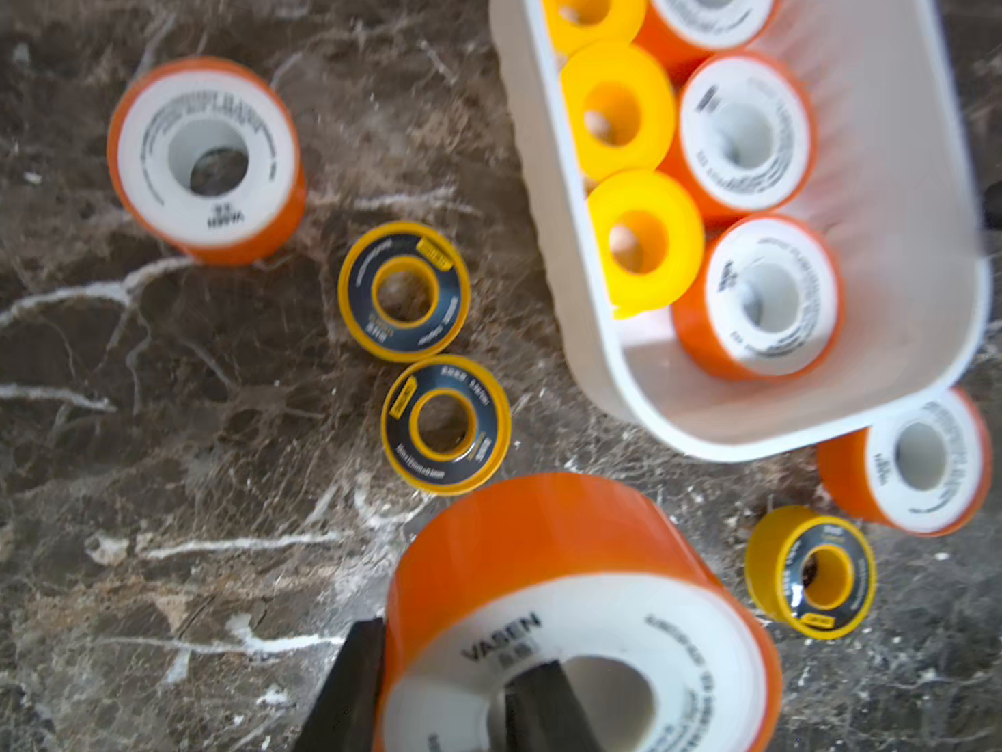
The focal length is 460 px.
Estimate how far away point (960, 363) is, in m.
0.174
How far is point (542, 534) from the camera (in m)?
0.078
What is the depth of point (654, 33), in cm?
21.0
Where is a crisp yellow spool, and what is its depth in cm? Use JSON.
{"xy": [797, 536], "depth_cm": 21.7}
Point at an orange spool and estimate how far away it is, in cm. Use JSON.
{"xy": [551, 571], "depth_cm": 7.2}
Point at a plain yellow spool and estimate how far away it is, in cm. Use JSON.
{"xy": [642, 208], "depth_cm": 20.0}
